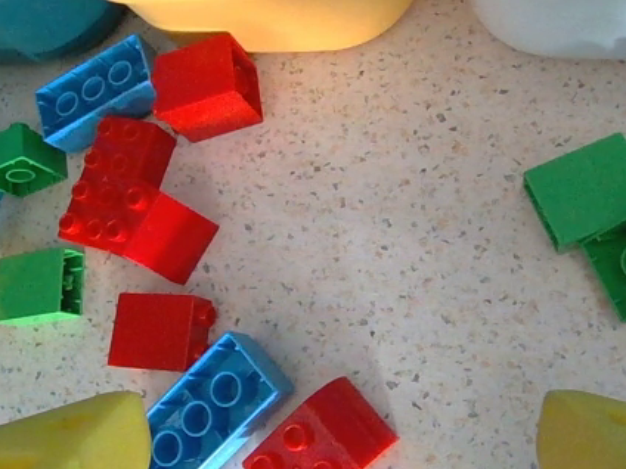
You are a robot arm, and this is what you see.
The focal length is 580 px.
Q1. Suppose the gripper picks items starting from the bottom of the frame and working up. Which of the blue brick near (228, 395) or the blue lego near (112, 83) does it pick second?
A1. The blue lego.

Q2. A stop to keep the blue lego near (112, 83) from being dragged toward the gripper should go on which side of the blue lego near (112, 83), left or right, in the camera's view?
A2. Right.

Q3. If a scanner read the photo column by column starting from the right, which would it reach first: the blue brick near (228, 395) or the blue lego near (112, 83)?
A3. The blue brick.

Q4. Which way, left or right in the image, would the red lego near (332, 437) be shoved if the blue brick near (228, 395) were pushed straight into it?
A4. Right.

